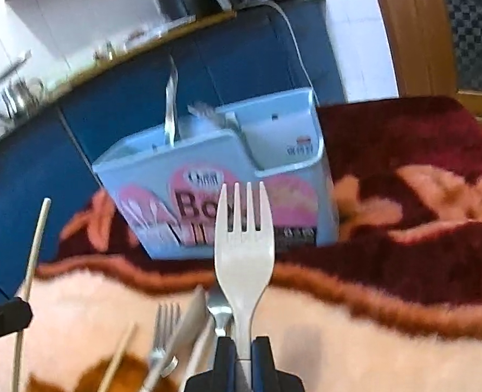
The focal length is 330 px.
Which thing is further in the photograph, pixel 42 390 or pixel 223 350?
pixel 42 390

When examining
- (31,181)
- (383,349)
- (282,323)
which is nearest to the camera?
(383,349)

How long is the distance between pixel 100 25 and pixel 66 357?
1.37 metres

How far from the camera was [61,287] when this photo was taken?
0.33m

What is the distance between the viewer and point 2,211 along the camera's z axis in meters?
0.65

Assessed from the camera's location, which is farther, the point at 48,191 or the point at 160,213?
the point at 48,191

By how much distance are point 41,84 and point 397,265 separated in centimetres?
127.1

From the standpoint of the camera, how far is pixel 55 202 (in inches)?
29.24

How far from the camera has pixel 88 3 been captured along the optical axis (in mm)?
1134

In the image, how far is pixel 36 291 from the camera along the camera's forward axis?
0.35 metres

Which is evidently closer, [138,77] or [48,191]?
[48,191]

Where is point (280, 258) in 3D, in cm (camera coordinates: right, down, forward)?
(3.0, 4.8, 25.3)

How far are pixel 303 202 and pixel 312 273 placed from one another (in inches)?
1.98

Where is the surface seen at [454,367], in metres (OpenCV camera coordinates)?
(0.114, 0.084, 0.131)

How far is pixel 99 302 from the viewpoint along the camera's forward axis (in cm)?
28.2

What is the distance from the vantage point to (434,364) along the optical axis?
137mm

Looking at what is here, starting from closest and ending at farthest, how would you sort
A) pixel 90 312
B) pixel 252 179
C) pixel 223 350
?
pixel 223 350 < pixel 252 179 < pixel 90 312

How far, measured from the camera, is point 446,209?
0.806ft

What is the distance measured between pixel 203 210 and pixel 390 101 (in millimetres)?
362

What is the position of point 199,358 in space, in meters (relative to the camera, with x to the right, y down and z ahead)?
(-0.026, 0.100, 0.188)

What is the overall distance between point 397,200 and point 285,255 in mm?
114

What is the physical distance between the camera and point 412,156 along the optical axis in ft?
1.03

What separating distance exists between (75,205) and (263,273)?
0.78 metres
